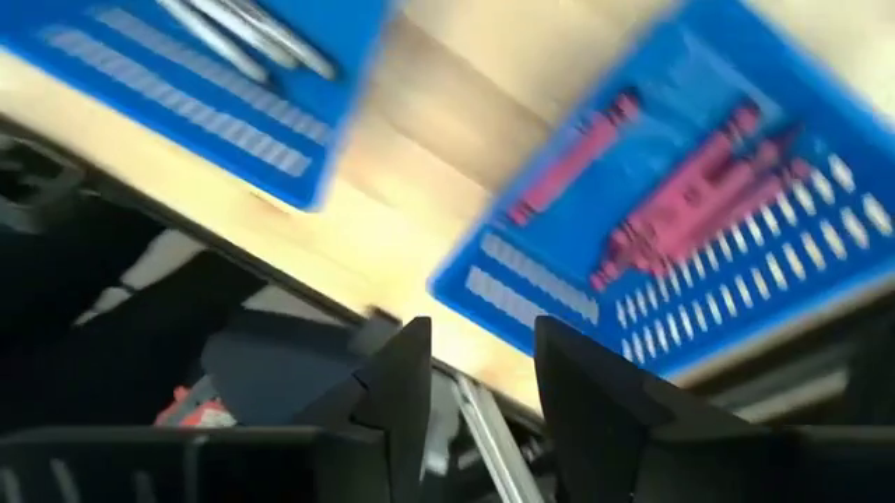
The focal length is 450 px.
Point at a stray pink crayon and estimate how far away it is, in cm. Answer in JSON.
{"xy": [623, 112], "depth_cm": 18.8}
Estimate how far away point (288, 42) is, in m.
0.20
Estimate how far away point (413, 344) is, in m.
0.09
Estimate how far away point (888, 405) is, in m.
0.20
